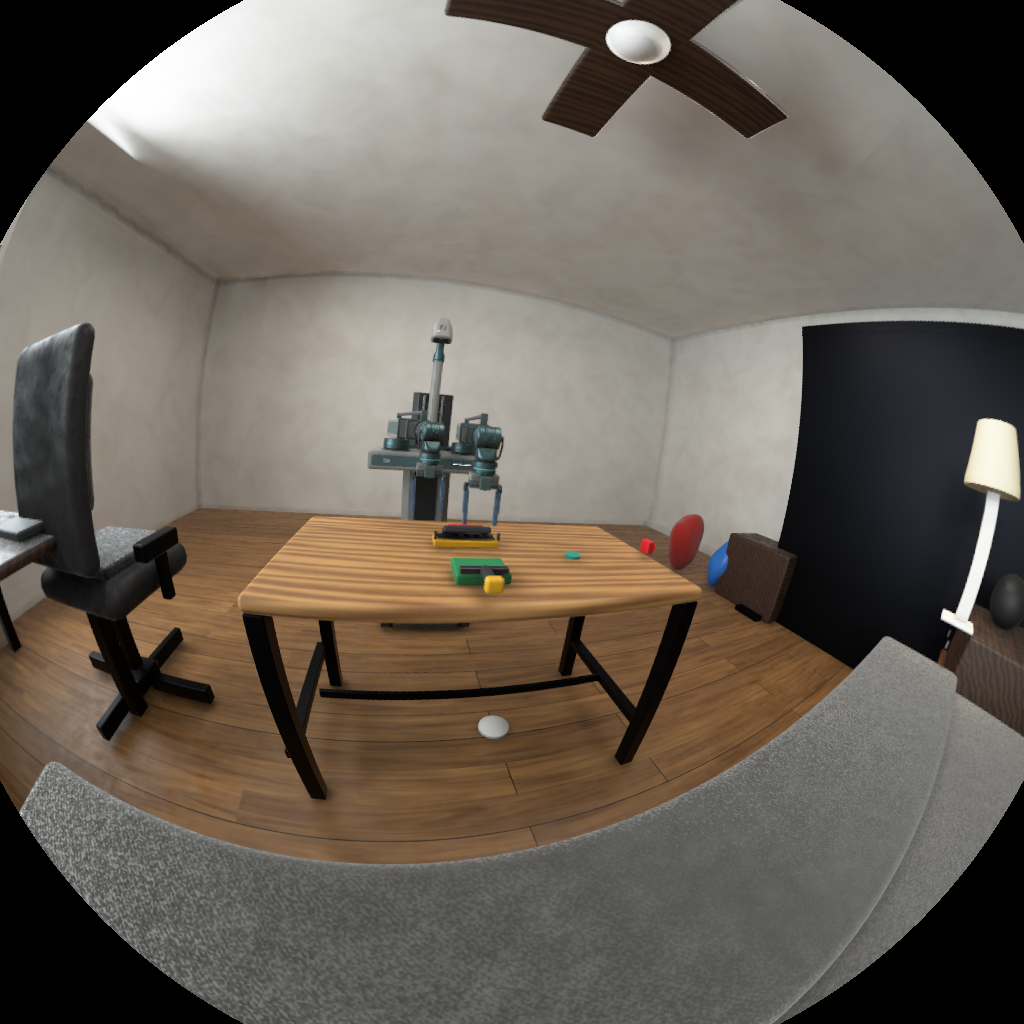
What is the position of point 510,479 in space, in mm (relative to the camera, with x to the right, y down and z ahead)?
(-17, -373, 3983)

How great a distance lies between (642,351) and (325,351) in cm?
384.8

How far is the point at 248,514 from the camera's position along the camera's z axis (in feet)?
10.02

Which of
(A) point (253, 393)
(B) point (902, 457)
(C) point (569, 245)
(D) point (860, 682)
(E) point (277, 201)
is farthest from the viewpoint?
(A) point (253, 393)

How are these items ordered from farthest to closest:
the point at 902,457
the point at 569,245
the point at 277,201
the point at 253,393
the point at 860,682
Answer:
1. the point at 253,393
2. the point at 569,245
3. the point at 277,201
4. the point at 902,457
5. the point at 860,682

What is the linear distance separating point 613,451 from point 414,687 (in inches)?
147.81

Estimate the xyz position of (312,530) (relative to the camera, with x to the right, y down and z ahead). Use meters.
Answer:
(-0.579, 0.054, 0.898)

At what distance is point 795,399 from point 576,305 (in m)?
2.68

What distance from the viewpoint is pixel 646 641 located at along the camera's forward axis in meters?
1.77

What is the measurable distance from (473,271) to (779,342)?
10.617ft

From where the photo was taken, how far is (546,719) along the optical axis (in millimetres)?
1168

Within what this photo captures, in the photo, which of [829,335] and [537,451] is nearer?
[829,335]

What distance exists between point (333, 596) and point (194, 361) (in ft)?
13.41

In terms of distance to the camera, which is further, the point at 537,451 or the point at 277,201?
the point at 537,451

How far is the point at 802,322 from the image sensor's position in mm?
2192

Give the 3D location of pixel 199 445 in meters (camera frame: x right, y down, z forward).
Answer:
(-3.607, -0.768, 2.826)

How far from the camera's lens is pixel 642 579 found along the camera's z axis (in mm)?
830

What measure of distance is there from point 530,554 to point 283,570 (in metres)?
0.62

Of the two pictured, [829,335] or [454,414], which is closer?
[829,335]

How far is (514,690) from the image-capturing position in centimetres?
106.6

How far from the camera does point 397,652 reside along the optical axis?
146.8 centimetres

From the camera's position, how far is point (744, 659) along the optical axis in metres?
1.55

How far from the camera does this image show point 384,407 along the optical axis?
3402 mm
